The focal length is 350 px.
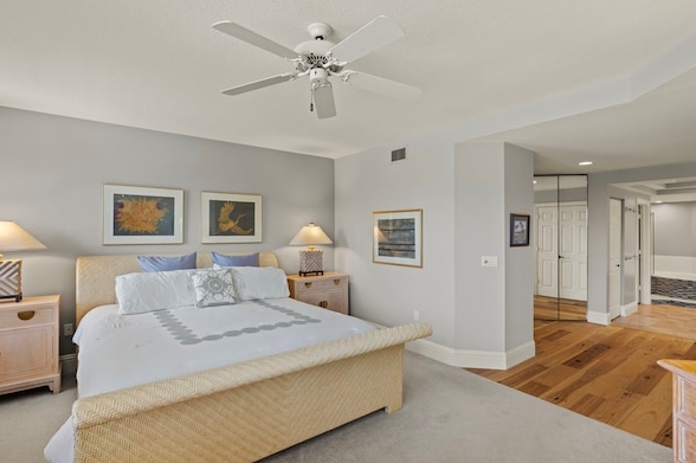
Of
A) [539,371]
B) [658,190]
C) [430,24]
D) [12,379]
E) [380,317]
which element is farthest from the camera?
[658,190]

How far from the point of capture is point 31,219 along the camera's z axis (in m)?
3.19

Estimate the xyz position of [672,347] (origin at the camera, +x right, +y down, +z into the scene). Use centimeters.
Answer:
(400, 144, 440)

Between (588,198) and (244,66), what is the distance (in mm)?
5662

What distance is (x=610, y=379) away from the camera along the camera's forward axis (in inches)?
135

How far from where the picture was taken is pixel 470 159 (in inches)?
149

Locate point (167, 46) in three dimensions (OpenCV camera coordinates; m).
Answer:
(-1.12, -1.14, 2.13)

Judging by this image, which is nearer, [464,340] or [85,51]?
[85,51]

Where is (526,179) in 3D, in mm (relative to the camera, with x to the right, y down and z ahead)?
(1987, -579, 3977)

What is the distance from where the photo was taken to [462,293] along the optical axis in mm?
3780

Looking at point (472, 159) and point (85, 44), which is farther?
point (472, 159)

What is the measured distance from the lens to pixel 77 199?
3.40 m

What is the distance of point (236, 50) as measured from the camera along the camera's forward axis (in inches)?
85.8

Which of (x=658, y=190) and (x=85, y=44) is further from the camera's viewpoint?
(x=658, y=190)

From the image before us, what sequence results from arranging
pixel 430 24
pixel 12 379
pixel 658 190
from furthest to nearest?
1. pixel 658 190
2. pixel 12 379
3. pixel 430 24

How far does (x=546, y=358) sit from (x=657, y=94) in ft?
9.27

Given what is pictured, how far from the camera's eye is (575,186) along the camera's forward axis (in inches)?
235

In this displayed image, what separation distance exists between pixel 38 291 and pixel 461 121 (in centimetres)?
451

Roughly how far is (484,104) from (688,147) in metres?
2.68

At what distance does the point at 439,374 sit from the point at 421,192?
6.59ft

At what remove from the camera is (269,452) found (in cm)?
207

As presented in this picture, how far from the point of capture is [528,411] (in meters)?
2.78

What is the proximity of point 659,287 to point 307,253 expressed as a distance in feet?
29.0
